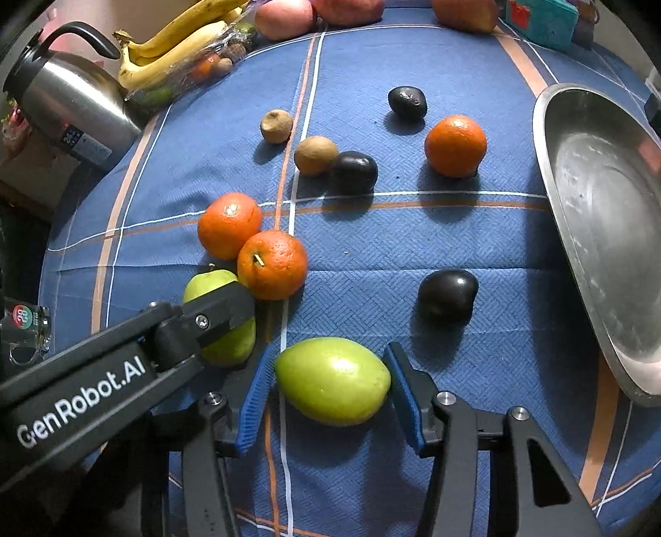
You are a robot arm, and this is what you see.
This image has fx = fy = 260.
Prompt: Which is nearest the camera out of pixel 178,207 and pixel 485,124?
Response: pixel 485,124

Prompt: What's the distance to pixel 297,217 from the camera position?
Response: roughly 15.5 centimetres

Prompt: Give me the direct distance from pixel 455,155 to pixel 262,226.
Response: roughly 12.1 centimetres

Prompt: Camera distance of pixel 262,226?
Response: roughly 16.1 centimetres

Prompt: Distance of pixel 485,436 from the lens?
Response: roughly 5.9 centimetres

